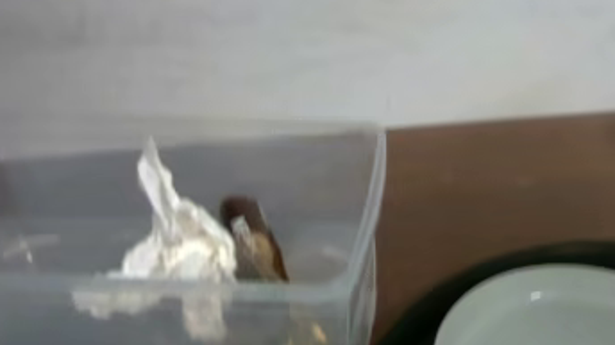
Prompt: Say the depth of pixel [488, 161].
[1] 68.9 inches [2] 39.3 inches [3] 22.5 inches [4] 120.6 inches
Response: 3

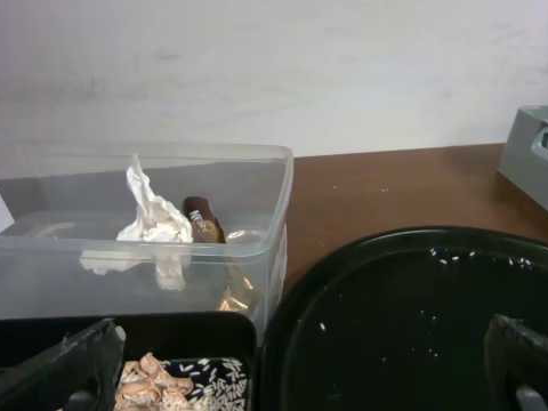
Prompt: Say the depth of pixel [316, 290].
[1] 43.5 inches [2] 24.1 inches [3] 13.3 inches [4] 78.5 inches
Response: 3

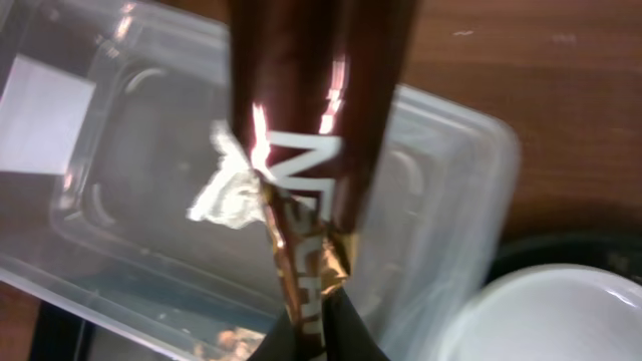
Prompt: Say the depth of pixel [181, 147].
[1] 11.6 inches [2] 7.3 inches
Response: 1

